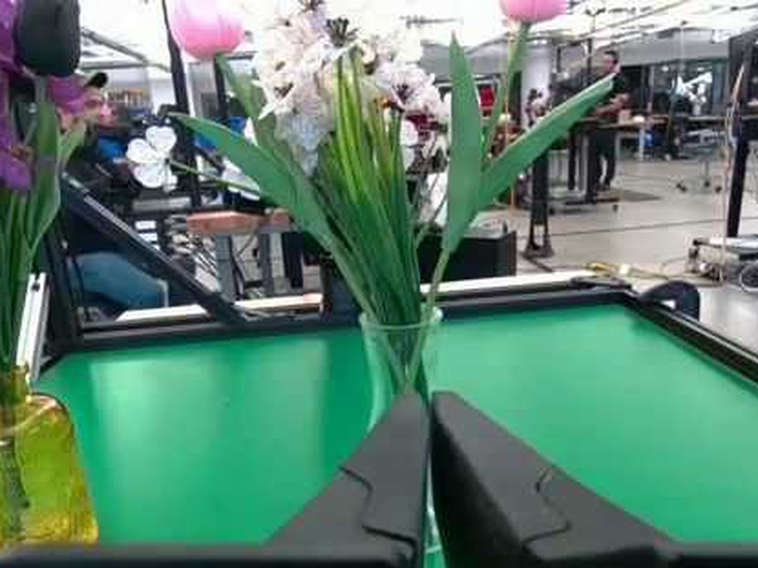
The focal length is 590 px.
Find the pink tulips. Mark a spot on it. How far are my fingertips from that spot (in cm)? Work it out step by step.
Where the fingertips would meet: pixel (416, 424), depth ≈ 10.9 cm
Pink tulips: pixel (210, 28), depth ≈ 25.5 cm
Forward = object depth − fingertip depth = 25.5 − 10.9 = 14.6 cm
Right of the fingertips ≈ -7.5 cm
Down from the fingertips ≈ -14.7 cm
Distance = √(forward² + right² + down²) = √(14.6² + (-7.5)² + (-14.7)²) = 22.0 cm
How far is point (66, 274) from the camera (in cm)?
72.9
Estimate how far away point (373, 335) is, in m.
0.312
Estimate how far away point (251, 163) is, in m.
0.278
